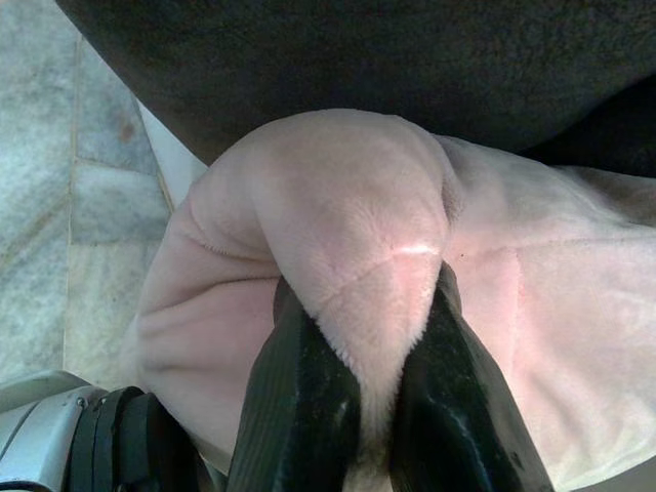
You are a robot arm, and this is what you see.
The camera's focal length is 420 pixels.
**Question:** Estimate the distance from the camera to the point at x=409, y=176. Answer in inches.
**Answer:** 3.0 inches, roughly.

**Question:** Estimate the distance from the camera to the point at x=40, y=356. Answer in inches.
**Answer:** 13.9 inches, roughly.

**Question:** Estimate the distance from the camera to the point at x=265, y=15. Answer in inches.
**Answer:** 4.2 inches, roughly.

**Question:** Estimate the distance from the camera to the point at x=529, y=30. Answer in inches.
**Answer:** 4.5 inches, roughly.

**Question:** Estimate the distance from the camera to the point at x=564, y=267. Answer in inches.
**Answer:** 4.5 inches, roughly.

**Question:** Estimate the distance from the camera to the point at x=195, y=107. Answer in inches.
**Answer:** 6.3 inches, roughly.

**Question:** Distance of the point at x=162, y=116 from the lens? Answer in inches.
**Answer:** Estimated at 7.1 inches.

